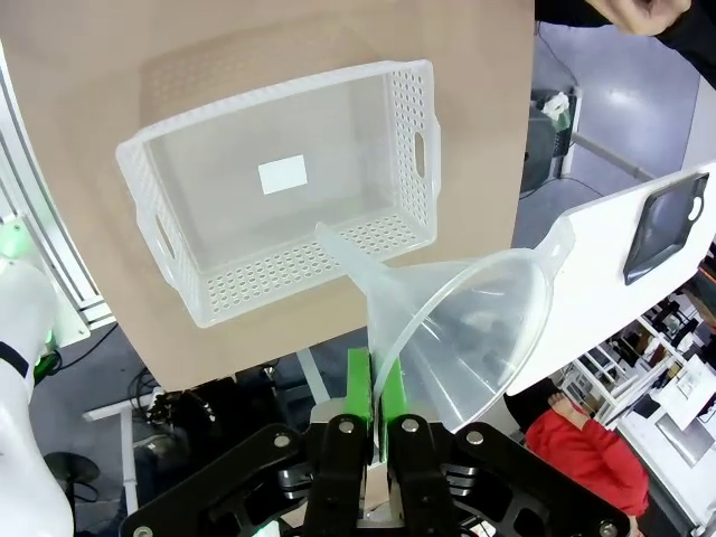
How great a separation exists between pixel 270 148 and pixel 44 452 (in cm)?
227.0

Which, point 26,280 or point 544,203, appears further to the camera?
point 544,203

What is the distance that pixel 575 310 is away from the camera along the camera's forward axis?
0.914 metres

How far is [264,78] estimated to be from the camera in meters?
0.353

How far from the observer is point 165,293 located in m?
0.441

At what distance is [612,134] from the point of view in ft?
6.251

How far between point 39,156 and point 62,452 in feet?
7.006

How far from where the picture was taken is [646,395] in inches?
118.22

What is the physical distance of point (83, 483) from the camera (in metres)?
1.684

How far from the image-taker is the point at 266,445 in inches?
3.76

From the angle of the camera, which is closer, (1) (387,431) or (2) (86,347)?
(1) (387,431)

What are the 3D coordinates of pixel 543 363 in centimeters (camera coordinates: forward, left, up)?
(99.9, -49.1, -23.9)

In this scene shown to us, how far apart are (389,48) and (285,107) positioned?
128 mm

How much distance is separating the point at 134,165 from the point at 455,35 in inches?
14.37

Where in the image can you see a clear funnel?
[469, 323]

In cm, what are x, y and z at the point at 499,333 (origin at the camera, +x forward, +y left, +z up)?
(17.5, -6.3, -2.7)

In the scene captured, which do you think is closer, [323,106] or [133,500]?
[323,106]

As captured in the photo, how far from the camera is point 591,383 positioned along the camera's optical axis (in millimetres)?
2887
